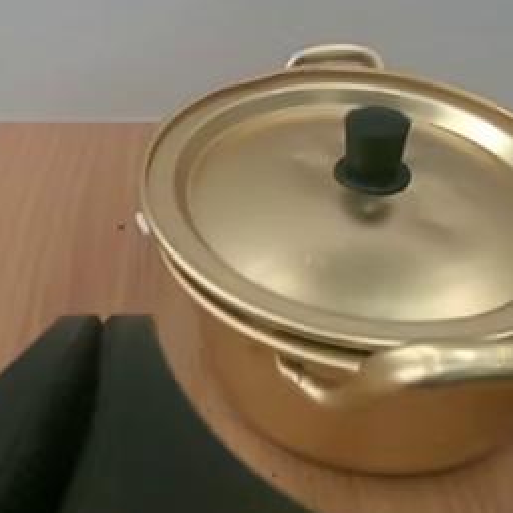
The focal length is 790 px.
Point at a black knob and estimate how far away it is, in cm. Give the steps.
Position in the image: (373, 169)
Opposite edges: (373, 107), (373, 194)
Size in the image = 194 - 107 = 87 px
True size ≈ 3.1 cm
Distance = focal length * true size / size in the image = 790 * 3.1 / 87 = 28.1 cm
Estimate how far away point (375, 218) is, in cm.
26.9
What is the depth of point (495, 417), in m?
0.245
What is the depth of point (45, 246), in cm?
38.3
